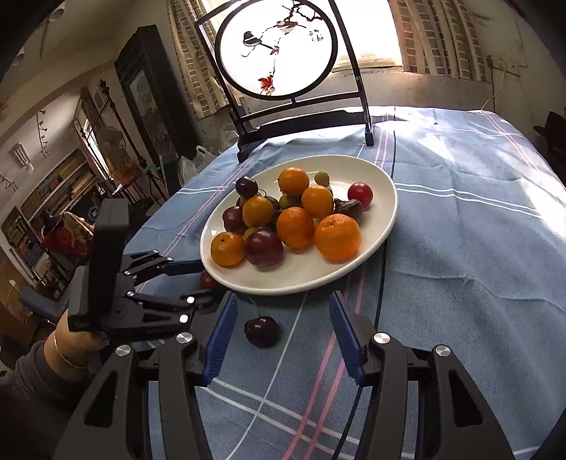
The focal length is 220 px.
Determine the physical width of the orange fruit @ (336, 235). Report lengths in cm. Number only.
4.4

From this vantage point, how far off is the white plate, in cm? Number only.
22.1

Need to know the nearer one: the orange fruit @ (336, 235) or the small orange @ (226, 246).
orange fruit

